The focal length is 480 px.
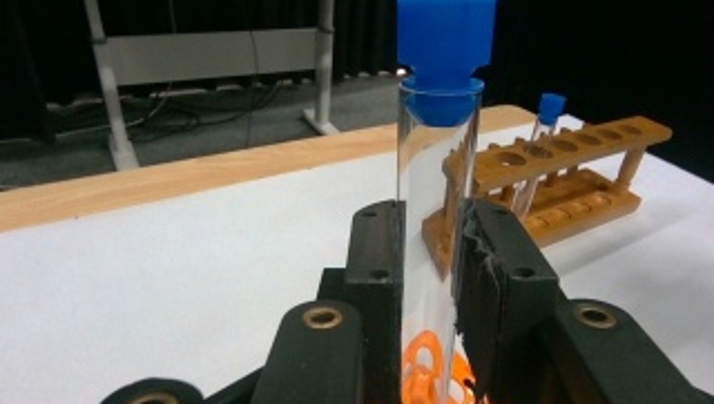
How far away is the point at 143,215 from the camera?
391 mm

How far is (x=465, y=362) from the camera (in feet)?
0.746

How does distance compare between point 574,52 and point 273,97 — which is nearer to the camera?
point 574,52

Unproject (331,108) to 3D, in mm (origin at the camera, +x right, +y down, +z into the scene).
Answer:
(-114, -423, 2229)

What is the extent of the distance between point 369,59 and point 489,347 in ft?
8.570

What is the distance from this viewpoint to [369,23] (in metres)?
2.465

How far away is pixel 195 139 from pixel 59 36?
62.9cm

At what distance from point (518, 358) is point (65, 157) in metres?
1.921

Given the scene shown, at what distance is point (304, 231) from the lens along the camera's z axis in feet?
1.277

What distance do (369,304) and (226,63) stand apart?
180.3cm

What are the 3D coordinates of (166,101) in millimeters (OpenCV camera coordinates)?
(-805, -423, 2110)

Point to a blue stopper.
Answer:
[447,39]

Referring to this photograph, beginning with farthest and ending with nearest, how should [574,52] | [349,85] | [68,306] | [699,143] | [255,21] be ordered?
[349,85] > [255,21] > [574,52] > [699,143] > [68,306]

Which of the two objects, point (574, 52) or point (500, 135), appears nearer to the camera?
point (500, 135)

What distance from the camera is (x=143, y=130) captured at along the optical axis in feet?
6.157

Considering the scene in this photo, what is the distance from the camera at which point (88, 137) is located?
1830 millimetres

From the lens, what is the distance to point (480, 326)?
0.081m

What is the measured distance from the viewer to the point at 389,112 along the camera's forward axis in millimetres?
2266
